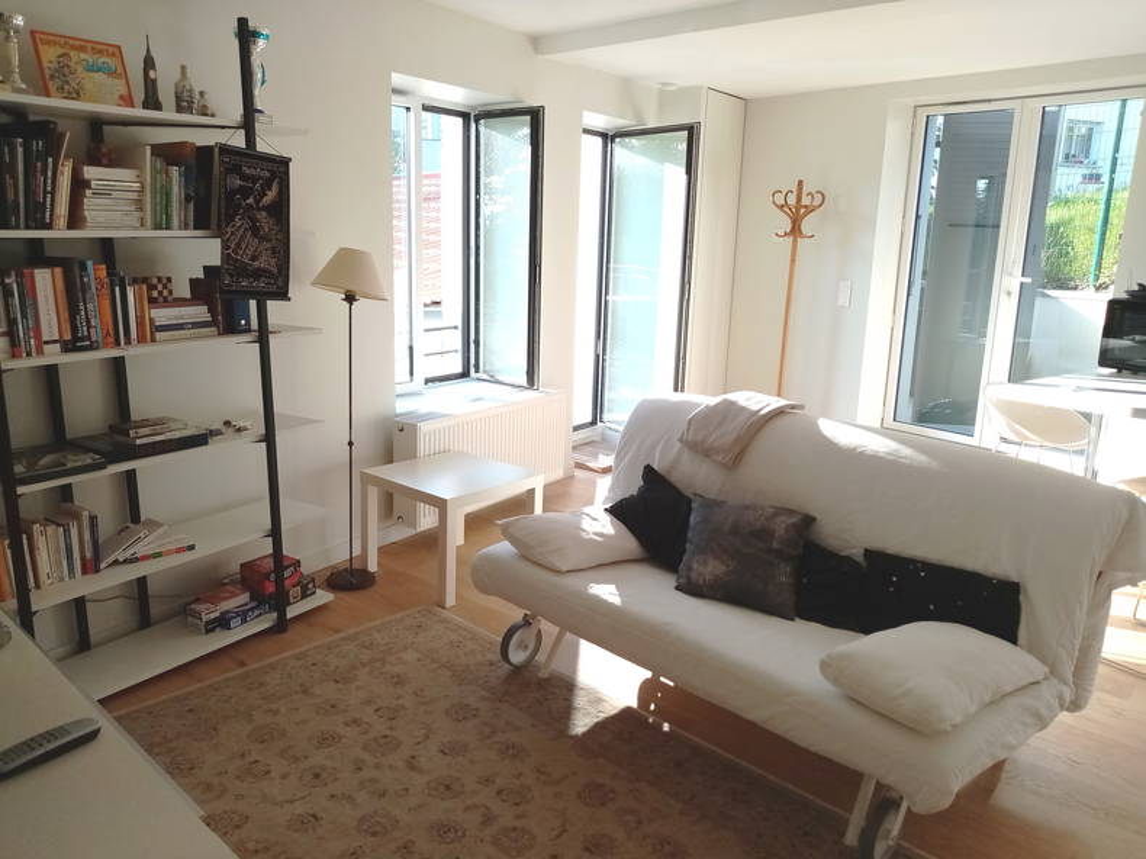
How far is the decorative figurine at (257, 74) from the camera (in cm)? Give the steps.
Opposite edges: (257, 26), (257, 116)
True size ≈ 29.8 cm
Size in pixels = 116 - 26 = 90 px
Focal length ≈ 860 px
Distance = focal length · true size / size in pixels = 860 · 29.8 / 90 = 284.8 cm
